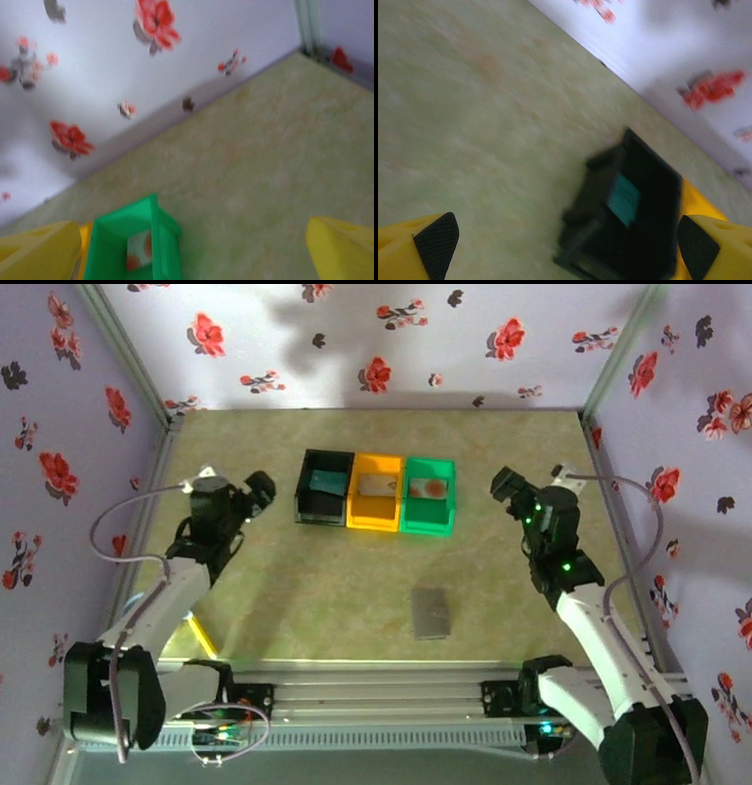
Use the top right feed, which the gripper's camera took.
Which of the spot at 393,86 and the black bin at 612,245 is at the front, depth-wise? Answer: The spot at 393,86.
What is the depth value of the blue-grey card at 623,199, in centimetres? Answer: About 34 cm.
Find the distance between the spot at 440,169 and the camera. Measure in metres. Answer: About 0.23 m.
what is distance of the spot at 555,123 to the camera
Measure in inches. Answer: About 14 in.
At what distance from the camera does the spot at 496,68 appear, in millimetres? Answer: About 326 mm.
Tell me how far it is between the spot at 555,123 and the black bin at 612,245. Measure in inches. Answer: About 7 in.
